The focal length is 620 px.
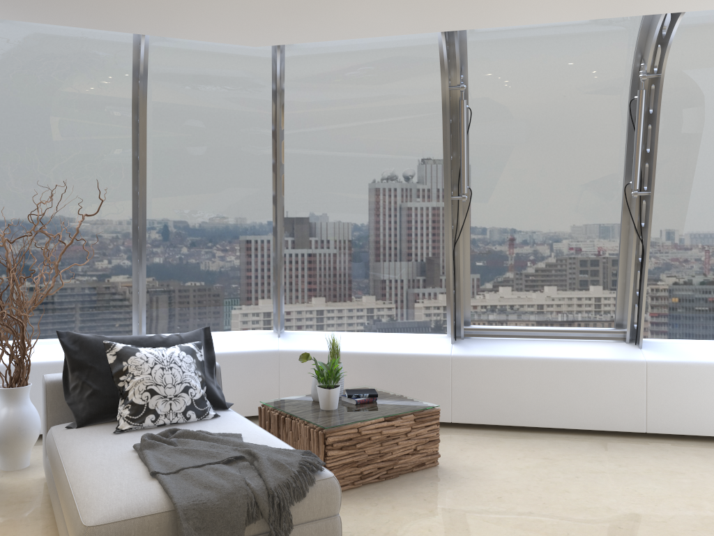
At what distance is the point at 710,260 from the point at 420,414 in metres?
2.85

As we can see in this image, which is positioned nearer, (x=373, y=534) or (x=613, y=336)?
(x=373, y=534)

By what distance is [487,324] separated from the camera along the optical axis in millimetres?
5667

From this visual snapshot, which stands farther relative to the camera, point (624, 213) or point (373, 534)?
point (624, 213)

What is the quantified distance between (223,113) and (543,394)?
141 inches

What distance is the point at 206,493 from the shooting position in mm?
2631

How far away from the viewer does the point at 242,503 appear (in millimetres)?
2642

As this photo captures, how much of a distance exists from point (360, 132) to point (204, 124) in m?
1.34

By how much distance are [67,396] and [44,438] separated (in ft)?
1.15

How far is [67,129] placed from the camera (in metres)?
4.97

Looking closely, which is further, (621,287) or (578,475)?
(621,287)

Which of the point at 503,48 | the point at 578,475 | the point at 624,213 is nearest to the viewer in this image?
the point at 578,475

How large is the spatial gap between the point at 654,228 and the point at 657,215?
11cm

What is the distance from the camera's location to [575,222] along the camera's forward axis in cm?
524

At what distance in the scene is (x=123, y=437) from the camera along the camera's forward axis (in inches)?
136

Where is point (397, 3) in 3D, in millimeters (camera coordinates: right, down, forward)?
(228, -1504, 3515)

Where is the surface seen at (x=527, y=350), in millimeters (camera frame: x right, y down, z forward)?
(1441, 698, 5225)

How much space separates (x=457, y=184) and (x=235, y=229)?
2.04m

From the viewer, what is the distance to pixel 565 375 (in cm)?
506

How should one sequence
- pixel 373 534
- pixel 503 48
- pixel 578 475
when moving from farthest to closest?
1. pixel 503 48
2. pixel 578 475
3. pixel 373 534

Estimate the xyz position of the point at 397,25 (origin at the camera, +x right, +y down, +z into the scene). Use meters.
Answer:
(0.25, -1.51, 3.85)

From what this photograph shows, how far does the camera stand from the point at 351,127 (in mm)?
5383

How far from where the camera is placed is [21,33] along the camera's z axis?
4.50 meters
